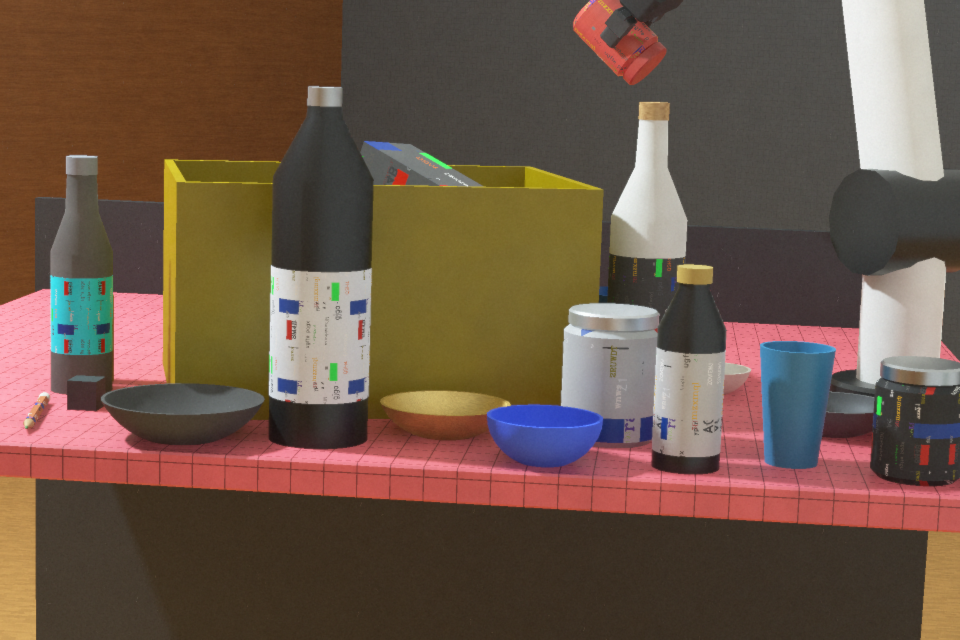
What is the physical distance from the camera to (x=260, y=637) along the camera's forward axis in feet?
8.451

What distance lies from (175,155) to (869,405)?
13.950 ft

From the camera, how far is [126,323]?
7.429 feet

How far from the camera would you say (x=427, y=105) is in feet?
20.196

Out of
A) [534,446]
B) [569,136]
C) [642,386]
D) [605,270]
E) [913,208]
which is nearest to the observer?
[534,446]

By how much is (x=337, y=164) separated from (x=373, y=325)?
0.671 feet

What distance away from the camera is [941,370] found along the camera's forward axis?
5.029 feet

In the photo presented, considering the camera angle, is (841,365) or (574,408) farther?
(841,365)

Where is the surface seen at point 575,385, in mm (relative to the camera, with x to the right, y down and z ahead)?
(85, 59, 1656)

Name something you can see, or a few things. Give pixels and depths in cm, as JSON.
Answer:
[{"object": "bowl", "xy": [182, 403], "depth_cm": 169.3}]

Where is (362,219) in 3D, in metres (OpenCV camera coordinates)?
(-0.101, -0.087, 1.599)

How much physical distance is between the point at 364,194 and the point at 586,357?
245mm

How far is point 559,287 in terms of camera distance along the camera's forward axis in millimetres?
1764

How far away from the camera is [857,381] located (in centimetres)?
183.3

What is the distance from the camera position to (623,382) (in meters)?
1.640

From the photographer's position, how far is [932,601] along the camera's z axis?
411.7cm

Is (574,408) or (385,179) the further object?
(385,179)

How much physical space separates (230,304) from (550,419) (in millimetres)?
317
